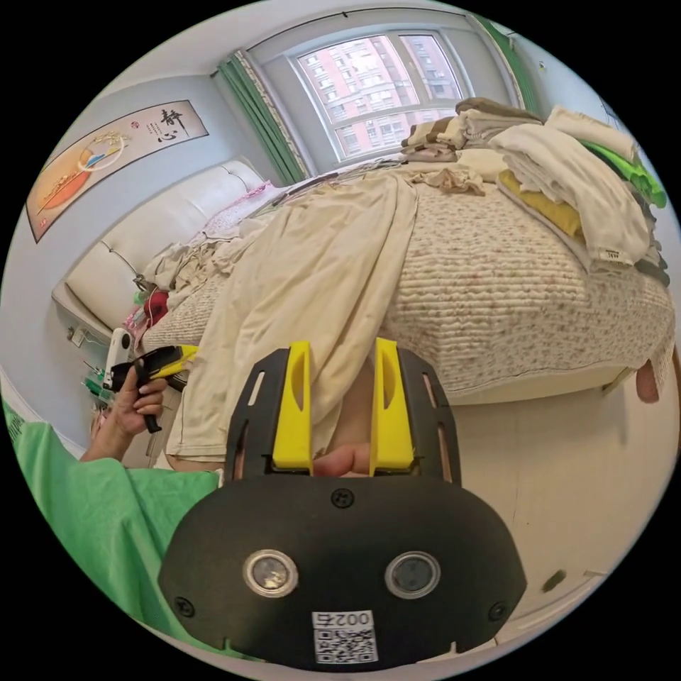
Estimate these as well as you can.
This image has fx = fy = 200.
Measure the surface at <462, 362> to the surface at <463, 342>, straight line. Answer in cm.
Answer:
3.4 cm
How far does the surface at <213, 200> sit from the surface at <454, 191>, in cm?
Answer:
180.3 cm
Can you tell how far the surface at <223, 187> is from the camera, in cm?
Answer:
126.3 cm
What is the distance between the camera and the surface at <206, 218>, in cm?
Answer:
114.7 cm
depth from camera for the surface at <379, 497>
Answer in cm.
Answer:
4.4 cm
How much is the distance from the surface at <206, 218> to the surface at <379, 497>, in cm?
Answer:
185.8 cm
